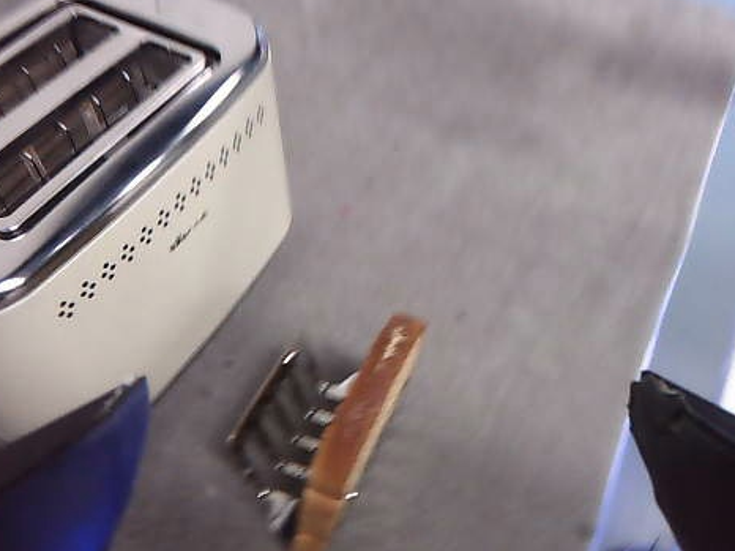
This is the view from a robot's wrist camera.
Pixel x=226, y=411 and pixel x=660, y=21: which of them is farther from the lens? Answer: Pixel x=660, y=21 lies farther out.
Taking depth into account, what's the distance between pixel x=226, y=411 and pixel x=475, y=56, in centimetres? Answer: Roughly 43.1 centimetres.
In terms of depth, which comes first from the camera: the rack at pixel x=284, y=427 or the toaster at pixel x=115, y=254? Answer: The toaster is closest.
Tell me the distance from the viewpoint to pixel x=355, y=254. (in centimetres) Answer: Looks like 55.5 centimetres.
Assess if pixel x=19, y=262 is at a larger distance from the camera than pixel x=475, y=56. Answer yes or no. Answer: No.
